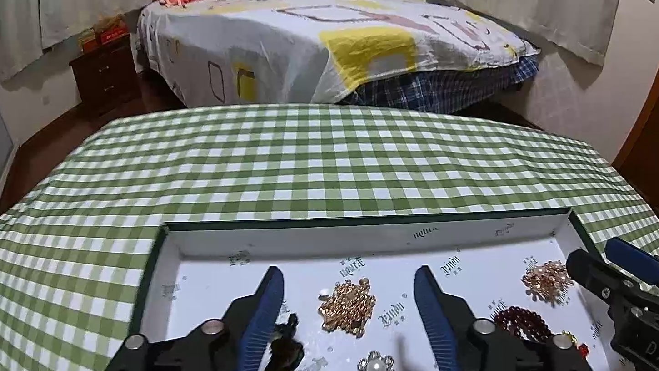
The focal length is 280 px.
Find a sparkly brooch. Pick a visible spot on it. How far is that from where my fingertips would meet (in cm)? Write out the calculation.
Where the fingertips would meet: pixel (348, 275), depth ≈ 13.1 cm
Sparkly brooch: pixel (345, 310), depth ≈ 16.1 cm
Ahead = object depth − fingertip depth = 16.1 − 13.1 = 3.0 cm
Right of the fingertips ≈ -0.2 cm
Down from the fingertips ≈ 3.1 cm
Straight-line distance = √(ahead² + right² + down²) = √(3.0² + (-0.2)² + 3.1²) = 4.3 cm
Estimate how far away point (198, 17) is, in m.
0.604
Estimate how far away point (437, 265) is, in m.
0.189
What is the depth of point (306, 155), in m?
0.295
